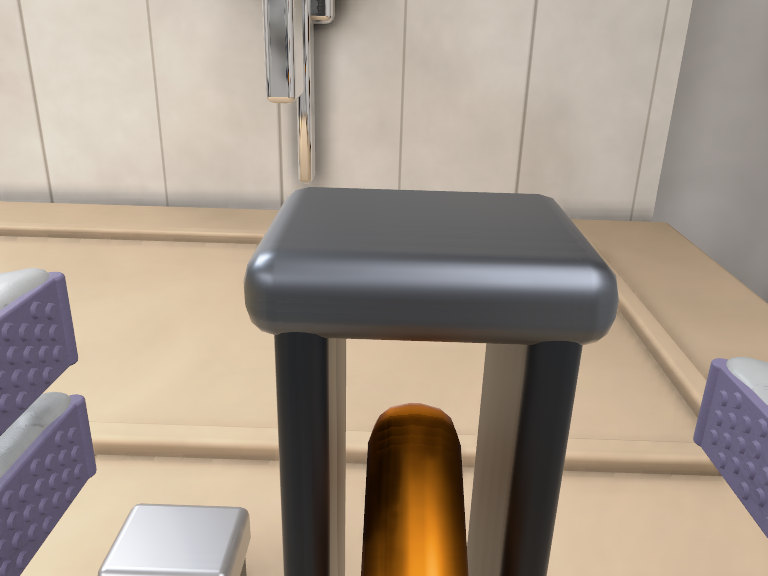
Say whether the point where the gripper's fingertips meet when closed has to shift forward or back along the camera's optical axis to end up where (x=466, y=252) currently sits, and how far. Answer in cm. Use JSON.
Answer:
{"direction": "forward", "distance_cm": 4.5}

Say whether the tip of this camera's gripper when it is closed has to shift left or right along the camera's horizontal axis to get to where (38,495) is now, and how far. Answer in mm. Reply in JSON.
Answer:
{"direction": "left", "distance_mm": 61}

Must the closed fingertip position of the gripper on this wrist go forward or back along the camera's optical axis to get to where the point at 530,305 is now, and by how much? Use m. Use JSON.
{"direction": "forward", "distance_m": 0.039}

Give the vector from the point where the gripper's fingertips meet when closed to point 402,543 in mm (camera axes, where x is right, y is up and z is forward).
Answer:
(4, -59, 74)

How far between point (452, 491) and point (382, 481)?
2.3 centimetres

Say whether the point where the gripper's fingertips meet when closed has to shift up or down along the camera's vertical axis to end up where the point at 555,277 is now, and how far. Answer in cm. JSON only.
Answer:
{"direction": "up", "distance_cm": 2.2}

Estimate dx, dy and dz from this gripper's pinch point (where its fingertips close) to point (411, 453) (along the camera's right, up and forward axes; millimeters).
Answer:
(8, -36, 95)

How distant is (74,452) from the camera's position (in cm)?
12.9

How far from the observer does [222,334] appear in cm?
76.8

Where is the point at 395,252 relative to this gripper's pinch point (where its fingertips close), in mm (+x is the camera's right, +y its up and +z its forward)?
(2, 29, 44)

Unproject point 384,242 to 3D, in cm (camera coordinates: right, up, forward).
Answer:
(0.0, 1.2, 18.2)

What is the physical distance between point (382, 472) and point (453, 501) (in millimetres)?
25

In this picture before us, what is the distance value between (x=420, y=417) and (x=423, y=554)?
0.049 m

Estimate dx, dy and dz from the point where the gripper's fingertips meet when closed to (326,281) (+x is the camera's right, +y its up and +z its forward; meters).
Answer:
(-0.016, 0.021, 0.039)

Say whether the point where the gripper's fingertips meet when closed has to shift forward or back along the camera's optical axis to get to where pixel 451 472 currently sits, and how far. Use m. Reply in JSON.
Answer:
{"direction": "forward", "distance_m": 0.096}

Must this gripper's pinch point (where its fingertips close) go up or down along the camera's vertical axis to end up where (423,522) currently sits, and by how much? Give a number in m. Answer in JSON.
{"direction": "down", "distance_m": 0.054}

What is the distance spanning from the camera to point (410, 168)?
124.9 cm

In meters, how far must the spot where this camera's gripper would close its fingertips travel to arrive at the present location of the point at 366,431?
0.454

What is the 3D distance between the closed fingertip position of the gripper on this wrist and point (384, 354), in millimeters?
605

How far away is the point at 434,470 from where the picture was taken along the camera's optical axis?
0.224 m
